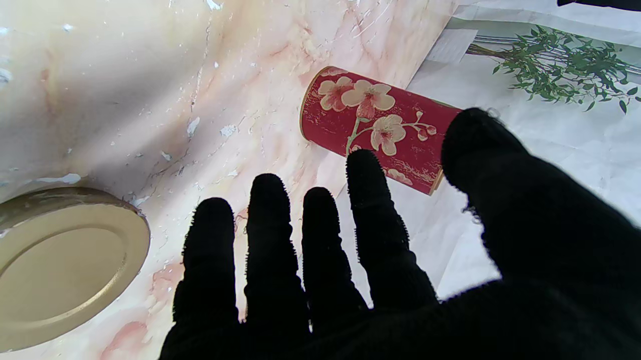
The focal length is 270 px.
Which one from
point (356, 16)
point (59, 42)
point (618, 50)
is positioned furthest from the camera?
point (618, 50)

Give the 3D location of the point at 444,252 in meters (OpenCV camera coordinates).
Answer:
(0.203, 0.130, 0.468)

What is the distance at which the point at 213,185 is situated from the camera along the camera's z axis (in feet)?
0.831

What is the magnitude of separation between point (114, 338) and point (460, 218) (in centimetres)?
50.7

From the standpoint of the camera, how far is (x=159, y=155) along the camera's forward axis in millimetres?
193

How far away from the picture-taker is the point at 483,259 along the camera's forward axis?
0.449 m

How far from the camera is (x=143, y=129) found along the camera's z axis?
176mm

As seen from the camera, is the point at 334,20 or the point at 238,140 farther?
the point at 334,20

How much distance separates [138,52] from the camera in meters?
0.155

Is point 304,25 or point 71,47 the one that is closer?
point 71,47

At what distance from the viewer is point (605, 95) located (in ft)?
1.975

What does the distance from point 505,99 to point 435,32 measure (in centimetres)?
29.9

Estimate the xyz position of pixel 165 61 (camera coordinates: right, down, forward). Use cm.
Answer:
(-10.1, -7.3, 17.1)

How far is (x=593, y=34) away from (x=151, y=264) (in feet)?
3.508

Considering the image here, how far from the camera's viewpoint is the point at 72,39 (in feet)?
0.420

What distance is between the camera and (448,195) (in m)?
0.536

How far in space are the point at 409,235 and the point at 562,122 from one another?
432 mm

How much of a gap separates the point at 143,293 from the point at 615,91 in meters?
0.938

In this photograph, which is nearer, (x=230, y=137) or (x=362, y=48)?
(x=230, y=137)

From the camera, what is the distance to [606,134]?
55.6 centimetres

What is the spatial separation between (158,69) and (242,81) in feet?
0.241

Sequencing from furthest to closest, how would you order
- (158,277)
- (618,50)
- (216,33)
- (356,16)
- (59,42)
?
1. (618,50)
2. (356,16)
3. (158,277)
4. (216,33)
5. (59,42)

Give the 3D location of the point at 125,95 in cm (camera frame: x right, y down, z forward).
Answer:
(-11.7, -4.8, 15.8)
